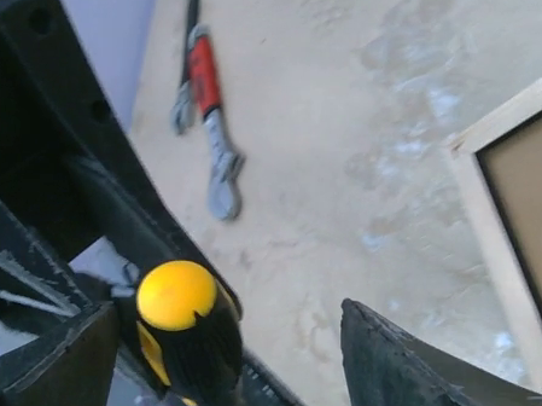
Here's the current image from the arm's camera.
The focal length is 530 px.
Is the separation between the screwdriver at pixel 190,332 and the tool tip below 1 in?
Yes.
